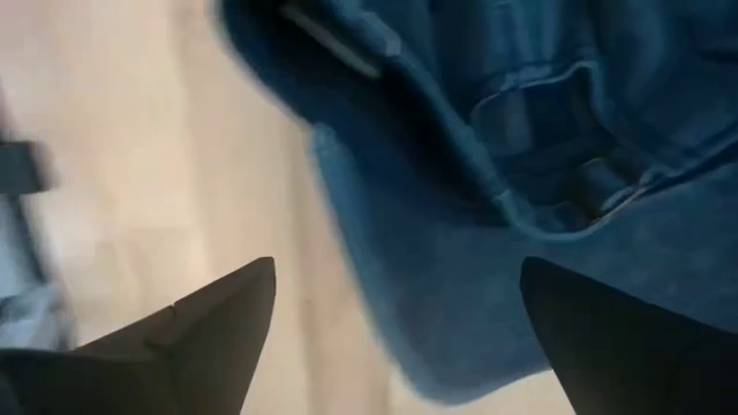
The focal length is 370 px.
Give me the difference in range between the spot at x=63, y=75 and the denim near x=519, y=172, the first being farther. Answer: 1.6 in.
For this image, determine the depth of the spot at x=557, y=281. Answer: 3.5 in.
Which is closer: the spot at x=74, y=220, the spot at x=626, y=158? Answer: The spot at x=626, y=158.
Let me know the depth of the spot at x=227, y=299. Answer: 3.0 in.
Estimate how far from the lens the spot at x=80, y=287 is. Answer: 8.9 in.
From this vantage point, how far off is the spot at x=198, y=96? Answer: 6.7 in.
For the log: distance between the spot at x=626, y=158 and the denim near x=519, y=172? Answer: 1.3 in.
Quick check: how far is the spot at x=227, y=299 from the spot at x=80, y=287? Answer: 8.3 in.
